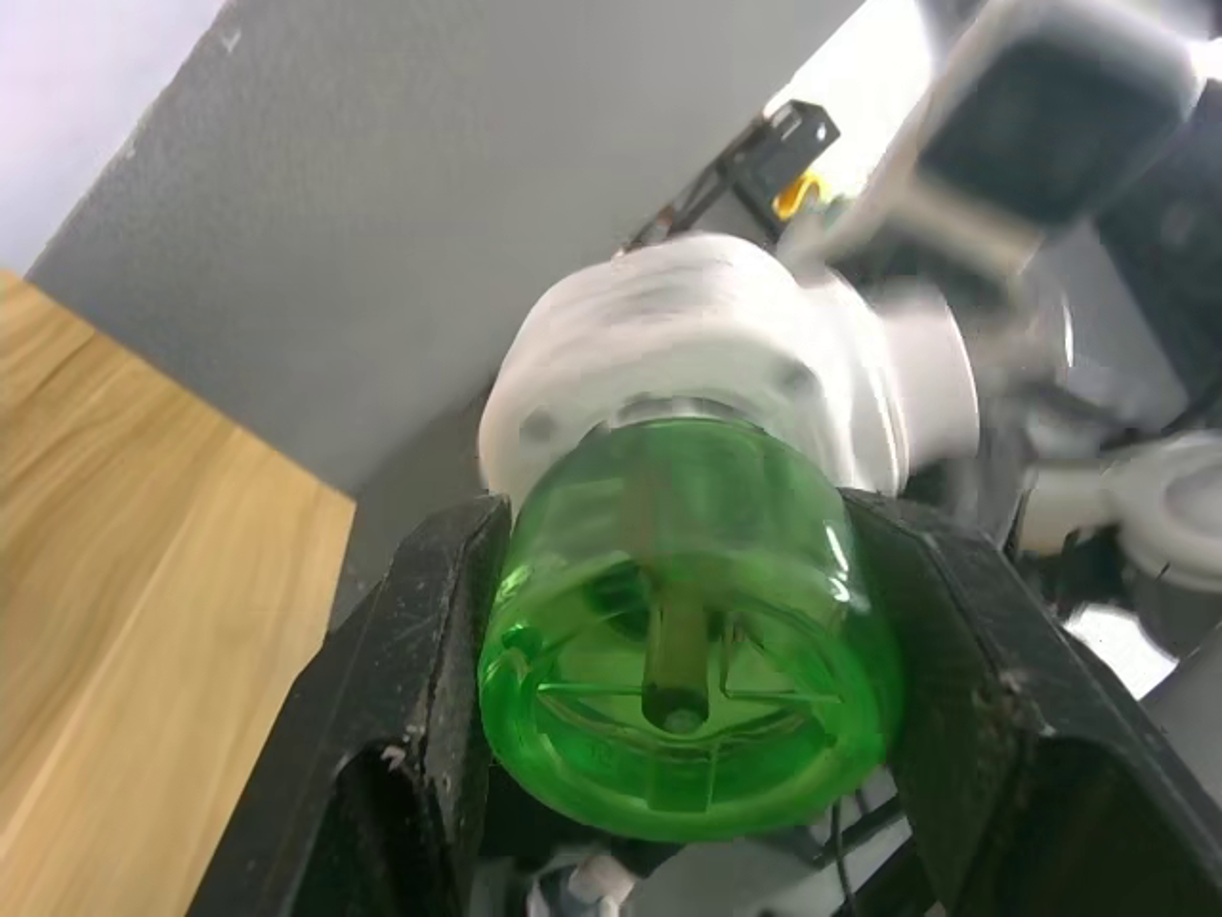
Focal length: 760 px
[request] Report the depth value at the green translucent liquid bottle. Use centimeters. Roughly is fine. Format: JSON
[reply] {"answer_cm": 8}
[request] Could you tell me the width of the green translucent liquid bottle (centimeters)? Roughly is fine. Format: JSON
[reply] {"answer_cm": 4}
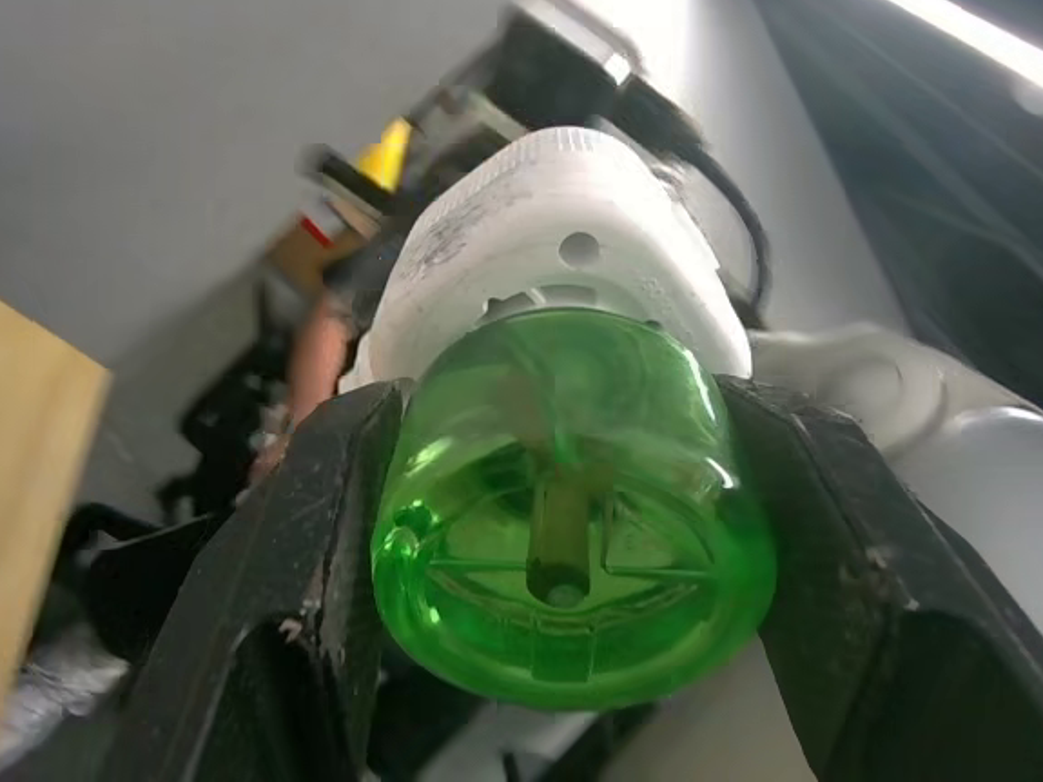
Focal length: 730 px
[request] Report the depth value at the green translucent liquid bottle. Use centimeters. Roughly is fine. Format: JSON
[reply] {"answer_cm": 8}
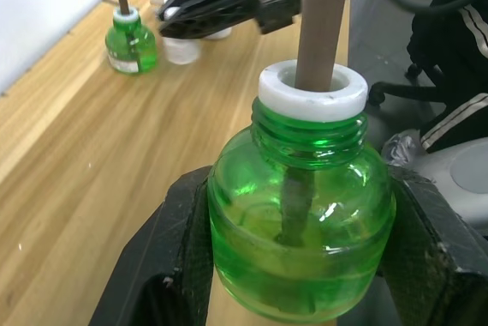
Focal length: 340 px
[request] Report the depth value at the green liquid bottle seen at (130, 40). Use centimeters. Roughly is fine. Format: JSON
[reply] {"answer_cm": 29}
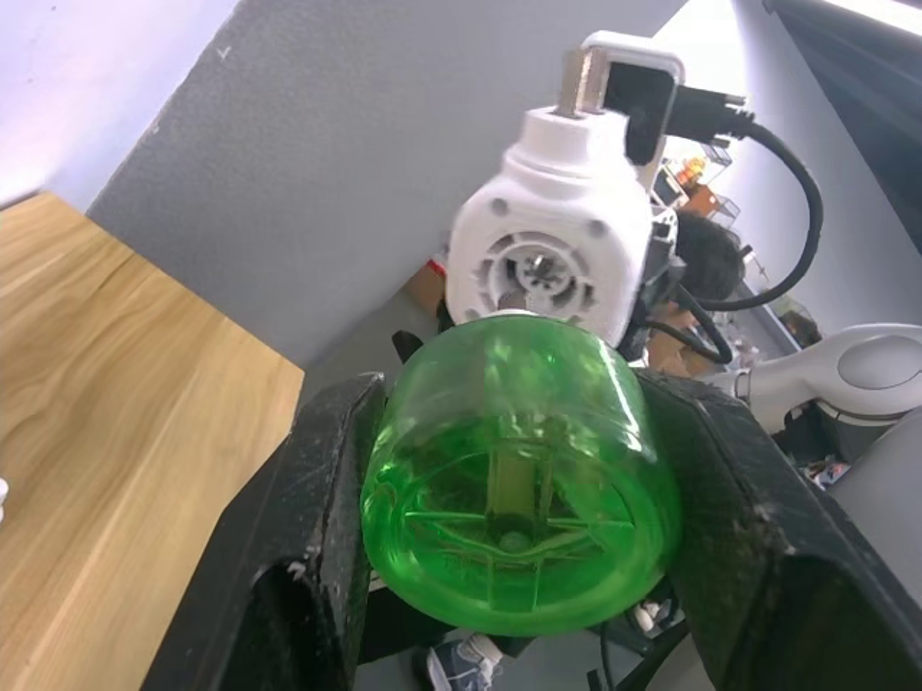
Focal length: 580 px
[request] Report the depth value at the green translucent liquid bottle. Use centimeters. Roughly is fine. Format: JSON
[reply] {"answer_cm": 8}
